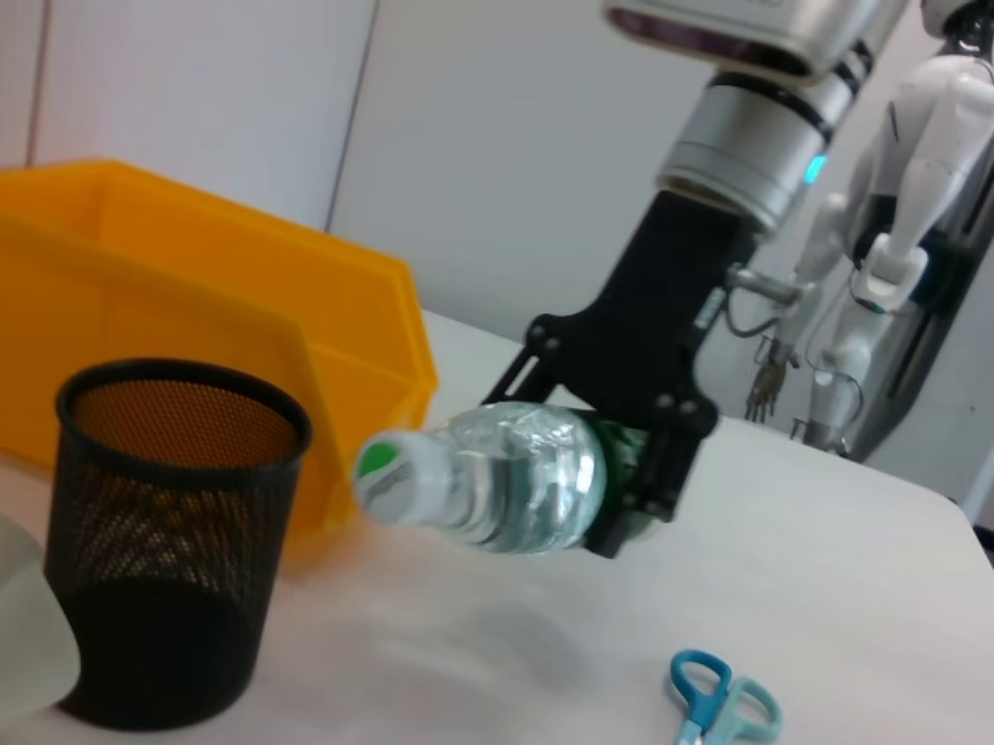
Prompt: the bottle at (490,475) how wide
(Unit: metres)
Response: 0.055 m.

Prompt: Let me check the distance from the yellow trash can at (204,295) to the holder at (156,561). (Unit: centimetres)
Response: 12.8 cm.

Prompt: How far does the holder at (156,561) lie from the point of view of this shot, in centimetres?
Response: 30.4 cm.

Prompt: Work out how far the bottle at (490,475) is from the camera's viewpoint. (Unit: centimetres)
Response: 34.2 cm.

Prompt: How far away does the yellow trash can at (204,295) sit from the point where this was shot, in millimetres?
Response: 392 mm.

